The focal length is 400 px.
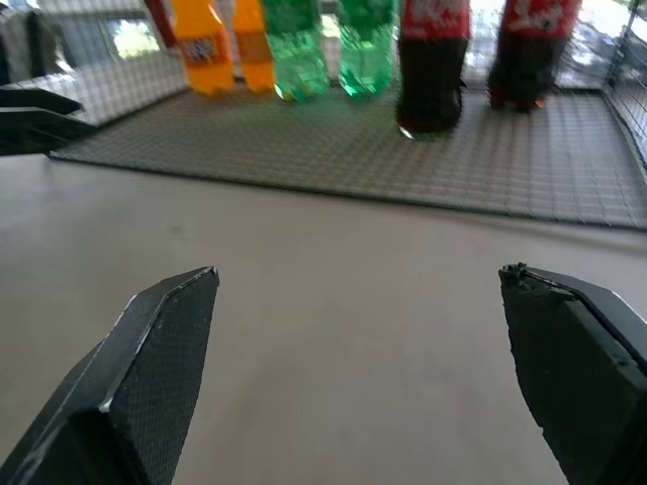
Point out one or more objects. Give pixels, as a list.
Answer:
- bottle (433, 72)

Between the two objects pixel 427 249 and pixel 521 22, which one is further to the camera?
pixel 521 22

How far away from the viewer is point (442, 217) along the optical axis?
231 mm

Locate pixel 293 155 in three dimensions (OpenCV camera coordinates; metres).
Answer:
(-0.021, -0.070, 0.321)

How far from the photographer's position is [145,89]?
0.50 m

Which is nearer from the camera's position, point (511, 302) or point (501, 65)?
point (511, 302)

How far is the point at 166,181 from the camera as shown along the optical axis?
30.6cm

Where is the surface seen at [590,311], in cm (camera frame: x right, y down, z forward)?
(4.9, 1.3, 7.2)

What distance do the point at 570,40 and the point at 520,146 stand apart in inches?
4.22

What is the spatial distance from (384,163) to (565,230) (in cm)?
13.0

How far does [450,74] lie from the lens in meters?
0.30

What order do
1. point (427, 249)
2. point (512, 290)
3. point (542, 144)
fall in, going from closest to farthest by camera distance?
point (512, 290), point (427, 249), point (542, 144)

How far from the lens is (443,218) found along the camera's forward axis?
23.0cm

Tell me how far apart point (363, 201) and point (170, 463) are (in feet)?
0.67

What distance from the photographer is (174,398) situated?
73 millimetres

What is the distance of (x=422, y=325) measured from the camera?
167 mm

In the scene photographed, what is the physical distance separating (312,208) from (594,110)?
271 millimetres

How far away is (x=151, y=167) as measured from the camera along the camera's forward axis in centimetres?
32.5
